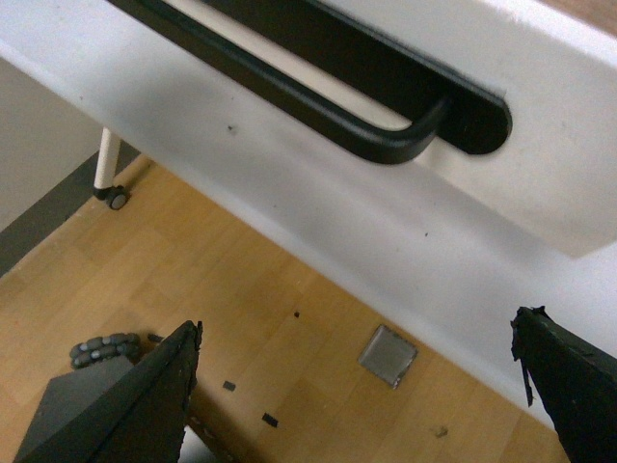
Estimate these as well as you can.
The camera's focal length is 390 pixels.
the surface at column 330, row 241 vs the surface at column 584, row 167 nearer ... The surface at column 584, row 167.
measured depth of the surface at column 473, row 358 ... 0.260 metres.
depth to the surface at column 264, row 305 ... 1.078 metres.
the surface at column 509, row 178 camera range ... 0.146 metres.
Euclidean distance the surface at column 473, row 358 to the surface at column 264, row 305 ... 0.859 metres.
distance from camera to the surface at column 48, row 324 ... 1.043 metres.
